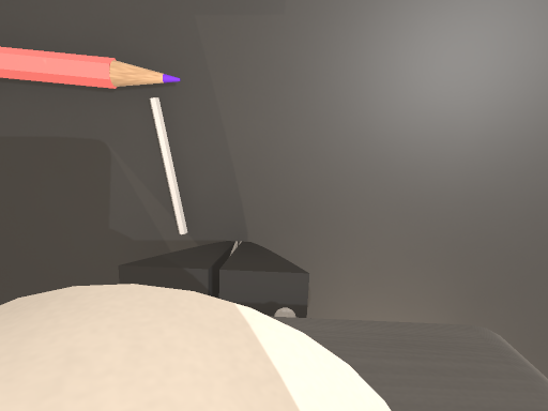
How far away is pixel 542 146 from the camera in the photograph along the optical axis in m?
0.124

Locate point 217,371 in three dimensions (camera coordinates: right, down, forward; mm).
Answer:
(-4, 12, 24)

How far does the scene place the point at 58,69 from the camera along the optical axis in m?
0.108

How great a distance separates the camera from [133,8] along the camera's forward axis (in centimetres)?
11.2

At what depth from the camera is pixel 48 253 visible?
132 mm

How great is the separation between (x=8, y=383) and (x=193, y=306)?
1.4 cm

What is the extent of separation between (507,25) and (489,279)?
0.314ft

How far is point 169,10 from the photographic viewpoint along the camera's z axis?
0.112m

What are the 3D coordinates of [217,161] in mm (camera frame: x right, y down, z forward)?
(-21, -17, 124)

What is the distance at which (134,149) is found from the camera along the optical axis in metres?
0.123

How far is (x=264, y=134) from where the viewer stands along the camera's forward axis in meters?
0.122

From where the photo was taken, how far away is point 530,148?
0.124 metres

